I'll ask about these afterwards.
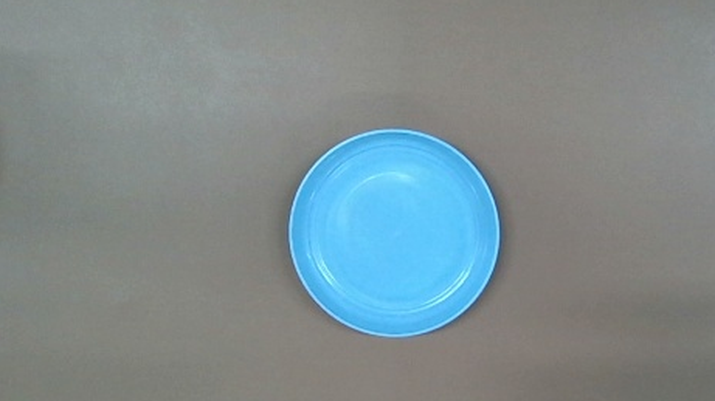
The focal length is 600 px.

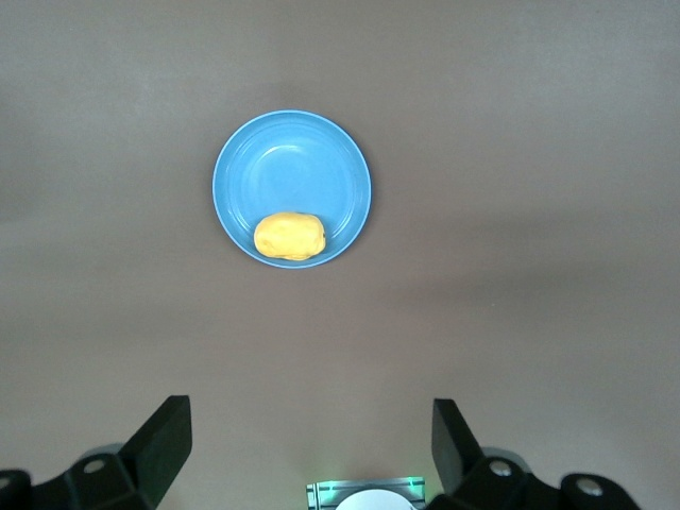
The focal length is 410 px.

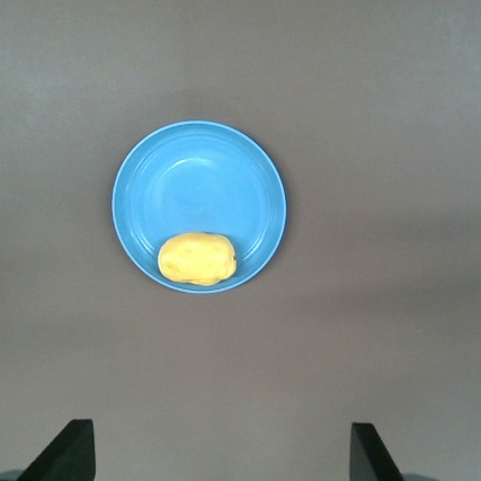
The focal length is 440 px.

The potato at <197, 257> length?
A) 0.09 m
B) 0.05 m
A
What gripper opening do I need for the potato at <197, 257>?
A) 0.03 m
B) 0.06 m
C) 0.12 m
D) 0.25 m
B
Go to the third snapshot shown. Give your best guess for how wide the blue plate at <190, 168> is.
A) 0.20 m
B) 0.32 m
A
